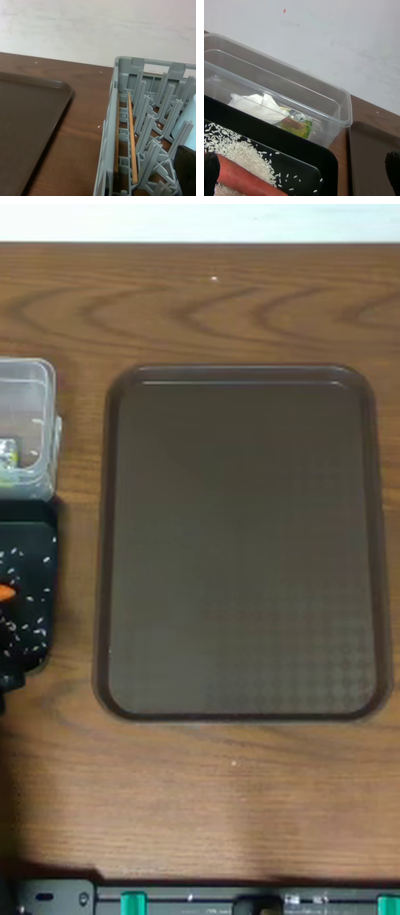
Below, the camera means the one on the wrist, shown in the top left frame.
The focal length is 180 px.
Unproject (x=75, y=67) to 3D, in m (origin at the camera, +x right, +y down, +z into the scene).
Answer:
(-0.077, -0.104, 0.593)

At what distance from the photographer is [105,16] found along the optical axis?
535 mm

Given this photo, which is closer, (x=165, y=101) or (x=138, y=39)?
(x=165, y=101)

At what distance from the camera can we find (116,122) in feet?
0.782

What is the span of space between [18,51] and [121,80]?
16.45 inches

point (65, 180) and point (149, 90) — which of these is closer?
point (65, 180)

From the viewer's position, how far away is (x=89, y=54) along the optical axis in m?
0.604

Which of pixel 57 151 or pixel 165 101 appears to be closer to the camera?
pixel 57 151

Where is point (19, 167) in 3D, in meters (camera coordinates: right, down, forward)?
(-0.123, 0.108, 0.266)

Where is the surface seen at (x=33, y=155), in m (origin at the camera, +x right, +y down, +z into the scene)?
(-0.108, 0.096, 0.286)

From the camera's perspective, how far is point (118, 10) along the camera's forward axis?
523mm

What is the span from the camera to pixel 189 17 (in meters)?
0.515

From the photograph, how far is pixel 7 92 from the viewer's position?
0.431 meters

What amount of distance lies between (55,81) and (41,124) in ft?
0.523

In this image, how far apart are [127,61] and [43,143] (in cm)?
27.1

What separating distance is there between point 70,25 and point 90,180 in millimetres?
471

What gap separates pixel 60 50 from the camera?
2.004 feet

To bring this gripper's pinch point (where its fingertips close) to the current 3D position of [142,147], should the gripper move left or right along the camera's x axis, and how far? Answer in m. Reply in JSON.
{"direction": "right", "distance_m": 0.079}

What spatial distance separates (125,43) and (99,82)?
6.29 inches

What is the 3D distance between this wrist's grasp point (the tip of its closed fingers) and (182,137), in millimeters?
216

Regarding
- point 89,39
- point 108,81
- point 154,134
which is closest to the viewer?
point 154,134

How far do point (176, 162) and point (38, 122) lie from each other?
0.307 metres

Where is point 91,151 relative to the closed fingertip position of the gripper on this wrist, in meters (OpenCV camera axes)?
(-0.004, 0.059, 0.214)

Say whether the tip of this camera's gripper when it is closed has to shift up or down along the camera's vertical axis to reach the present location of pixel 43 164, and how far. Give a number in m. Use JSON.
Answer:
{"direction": "down", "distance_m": 0.071}

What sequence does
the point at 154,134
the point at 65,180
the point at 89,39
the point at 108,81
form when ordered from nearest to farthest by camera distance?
the point at 65,180
the point at 154,134
the point at 108,81
the point at 89,39

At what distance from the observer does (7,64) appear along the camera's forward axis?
566 millimetres

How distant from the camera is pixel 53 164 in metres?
0.279
